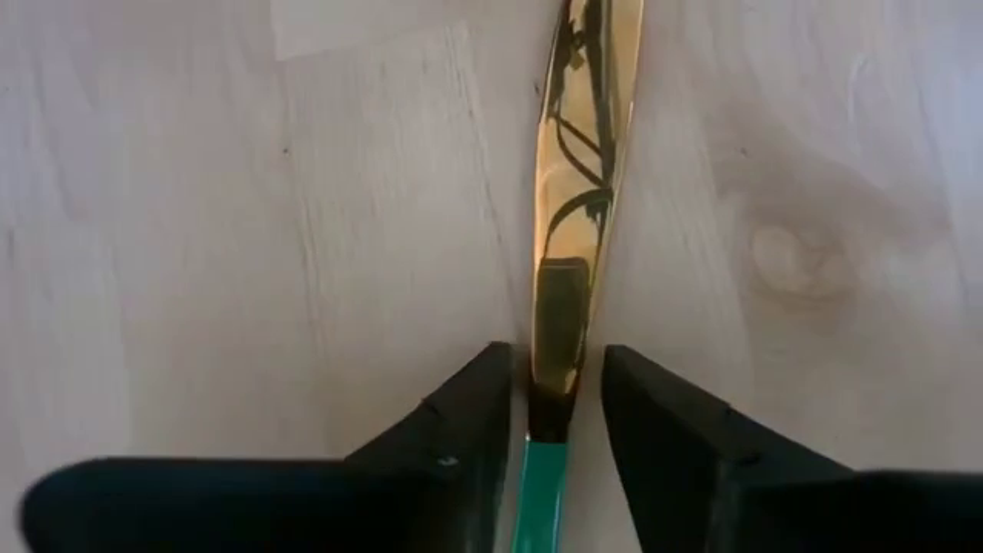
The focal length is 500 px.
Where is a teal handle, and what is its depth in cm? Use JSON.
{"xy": [544, 466], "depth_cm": 9.4}
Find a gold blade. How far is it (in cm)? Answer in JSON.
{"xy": [585, 117], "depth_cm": 9.4}
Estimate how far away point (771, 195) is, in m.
0.096
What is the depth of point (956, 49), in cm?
9.4
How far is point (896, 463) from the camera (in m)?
0.092
